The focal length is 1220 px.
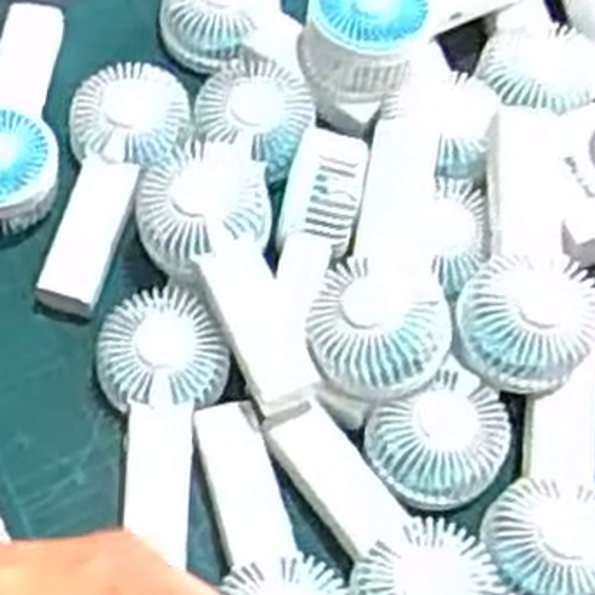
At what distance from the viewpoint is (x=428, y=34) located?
26.60 inches

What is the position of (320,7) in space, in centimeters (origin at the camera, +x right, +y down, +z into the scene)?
(1.1, -15.3, 66.3)

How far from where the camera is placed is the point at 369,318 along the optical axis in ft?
1.871

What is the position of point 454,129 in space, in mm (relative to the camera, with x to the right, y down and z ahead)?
(80, -86, 651)

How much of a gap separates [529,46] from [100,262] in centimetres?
26.4

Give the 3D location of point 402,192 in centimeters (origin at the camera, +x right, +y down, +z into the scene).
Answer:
(5.1, -5.1, 61.7)

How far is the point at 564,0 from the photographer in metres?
0.718

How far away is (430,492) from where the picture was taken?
23.08 inches

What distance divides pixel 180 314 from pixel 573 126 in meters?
0.228

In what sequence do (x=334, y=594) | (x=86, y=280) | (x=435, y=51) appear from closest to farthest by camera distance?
(x=334, y=594), (x=86, y=280), (x=435, y=51)

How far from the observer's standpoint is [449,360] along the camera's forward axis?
600mm

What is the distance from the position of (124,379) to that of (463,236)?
179 mm

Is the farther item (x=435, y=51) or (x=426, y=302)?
(x=435, y=51)

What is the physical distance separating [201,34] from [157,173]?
109mm

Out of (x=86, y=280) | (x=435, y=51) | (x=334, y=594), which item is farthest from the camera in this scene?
(x=435, y=51)

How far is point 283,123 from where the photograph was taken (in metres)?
0.642

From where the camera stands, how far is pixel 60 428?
0.598 meters

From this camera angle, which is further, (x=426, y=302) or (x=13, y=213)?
(x=13, y=213)

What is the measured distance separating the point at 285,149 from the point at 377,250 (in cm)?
8.8

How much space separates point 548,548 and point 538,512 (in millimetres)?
17

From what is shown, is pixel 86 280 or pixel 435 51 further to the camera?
pixel 435 51

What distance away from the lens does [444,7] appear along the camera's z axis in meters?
0.677

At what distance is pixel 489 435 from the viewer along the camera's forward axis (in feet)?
1.933
